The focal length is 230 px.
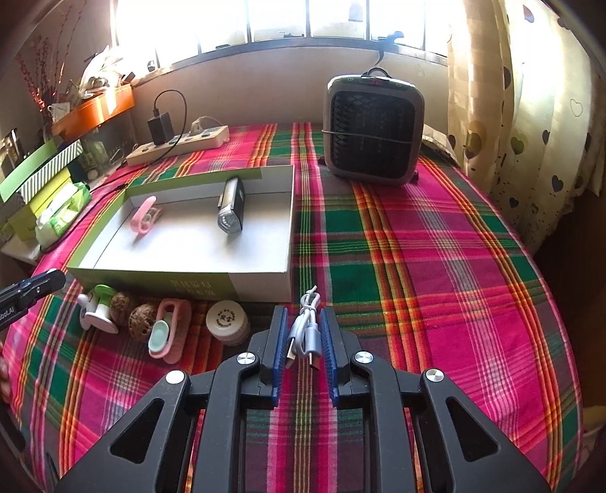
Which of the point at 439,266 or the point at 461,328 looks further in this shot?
the point at 439,266

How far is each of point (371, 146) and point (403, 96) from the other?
0.236ft

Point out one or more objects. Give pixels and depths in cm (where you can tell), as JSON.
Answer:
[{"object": "small round jar", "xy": [227, 322], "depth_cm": 13.8}, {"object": "small heater", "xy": [373, 129], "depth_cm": 22.2}, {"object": "plaid tablecloth", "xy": [436, 266], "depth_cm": 18.3}, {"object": "black flashlight", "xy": [232, 207], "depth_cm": 20.4}, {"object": "pink clip", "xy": [173, 335], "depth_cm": 13.2}, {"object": "bundled white USB cable", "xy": [305, 330]}]

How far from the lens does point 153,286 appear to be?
15.7cm

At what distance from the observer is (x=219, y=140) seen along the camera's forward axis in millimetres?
402

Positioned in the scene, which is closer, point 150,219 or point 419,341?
point 419,341

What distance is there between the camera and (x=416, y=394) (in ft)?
0.197

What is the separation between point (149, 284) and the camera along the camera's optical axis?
15.6cm

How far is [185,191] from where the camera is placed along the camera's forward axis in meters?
0.258

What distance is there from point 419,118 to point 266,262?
0.219 m

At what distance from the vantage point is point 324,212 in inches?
9.41

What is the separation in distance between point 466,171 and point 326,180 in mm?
277

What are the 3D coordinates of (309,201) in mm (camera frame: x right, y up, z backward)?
(9, 59, -254)

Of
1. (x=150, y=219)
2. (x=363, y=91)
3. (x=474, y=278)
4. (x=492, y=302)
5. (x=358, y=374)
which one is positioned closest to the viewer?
(x=358, y=374)

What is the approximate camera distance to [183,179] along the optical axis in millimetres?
247

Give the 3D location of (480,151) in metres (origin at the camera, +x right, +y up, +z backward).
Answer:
(0.308, 0.176, -0.284)

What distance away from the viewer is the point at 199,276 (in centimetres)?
14.5

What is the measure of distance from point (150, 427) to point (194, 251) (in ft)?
0.586
